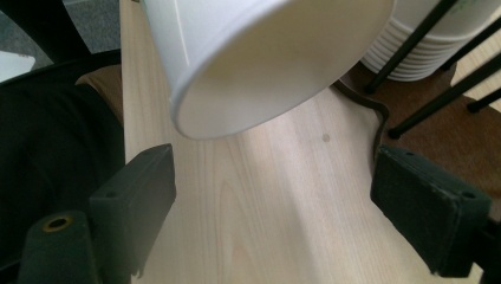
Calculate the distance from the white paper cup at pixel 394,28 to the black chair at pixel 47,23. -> 0.441 m
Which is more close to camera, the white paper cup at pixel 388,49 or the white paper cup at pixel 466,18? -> the white paper cup at pixel 466,18
